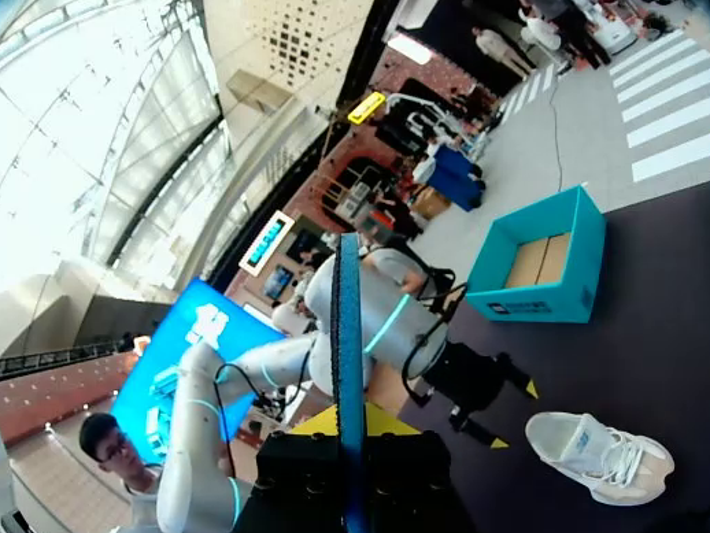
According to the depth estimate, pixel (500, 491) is 0.38 m from the camera.
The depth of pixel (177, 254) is 5.70 m.
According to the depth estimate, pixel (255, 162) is 6.07 m from the camera.
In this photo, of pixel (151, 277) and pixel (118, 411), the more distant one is pixel (151, 277).
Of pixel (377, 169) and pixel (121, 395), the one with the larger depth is pixel (377, 169).
